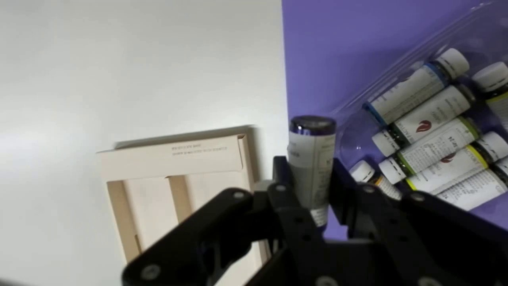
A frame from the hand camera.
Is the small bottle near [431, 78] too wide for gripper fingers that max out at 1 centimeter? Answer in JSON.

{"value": true}

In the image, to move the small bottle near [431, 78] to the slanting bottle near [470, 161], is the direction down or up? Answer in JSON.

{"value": "down"}

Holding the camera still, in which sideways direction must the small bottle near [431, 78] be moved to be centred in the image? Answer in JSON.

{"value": "left"}

